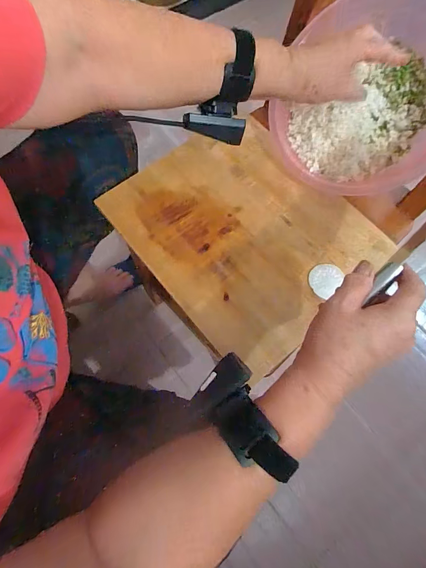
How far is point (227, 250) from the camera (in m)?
0.45
